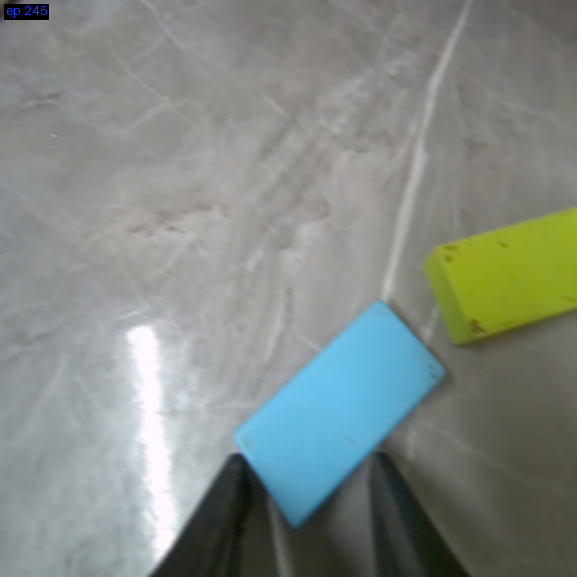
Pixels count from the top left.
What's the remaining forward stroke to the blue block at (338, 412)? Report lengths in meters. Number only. 0.006
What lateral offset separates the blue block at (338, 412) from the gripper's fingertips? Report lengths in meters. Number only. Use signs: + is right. 0.008
